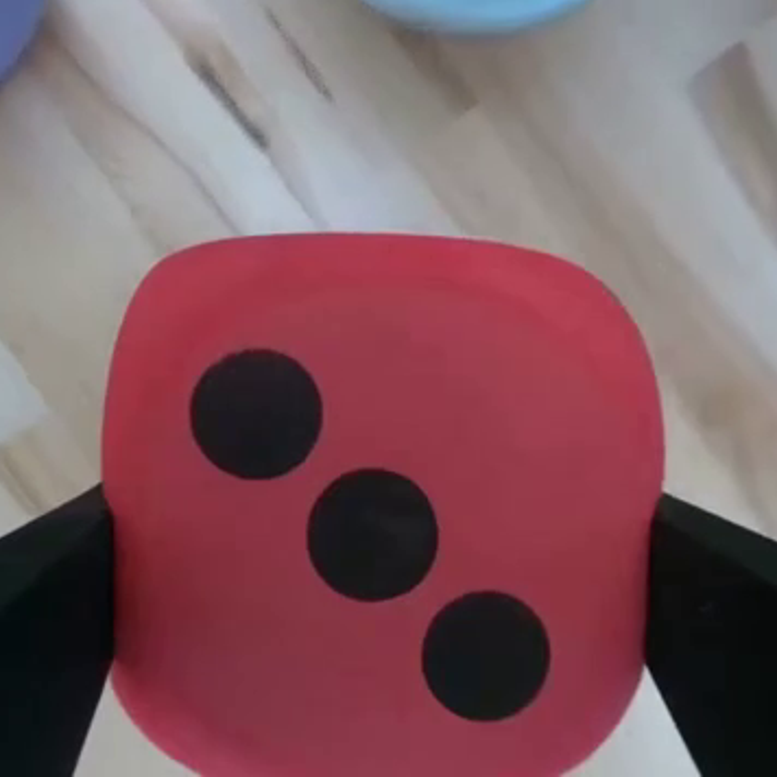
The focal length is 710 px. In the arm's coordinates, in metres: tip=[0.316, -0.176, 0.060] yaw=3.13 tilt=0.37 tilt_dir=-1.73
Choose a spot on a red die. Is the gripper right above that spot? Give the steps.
Red die: at (376, 529)
Going straight down, the gripper lands at: (376, 509)
Error right in the image ~ -0.003 m
Error up in the image ~ 0.001 m
Image right, in the arm's axes = (cos(yaw), sin(yaw)) = (cos(3.13), sin(3.13)) = (-1.000, 0.012)
Image up, in the arm's axes = (-sin(yaw), cos(yaw)) = (-0.012, -1.000)
Move = error right * image right + error up * image up = -0.003 * (-1.000, 0.012) + 0.001 * (-0.012, -1.000) = (0.003, -0.001) m
Target = tip + move = (0.316, -0.176) + (0.003, -0.001) = (0.319, -0.177) m
Distance to move = sqrt(0.003**2 + (-0.001)**2) = 0.003 m
Lined up (within 0.02 m)? 0.003 < 0.02, so yes
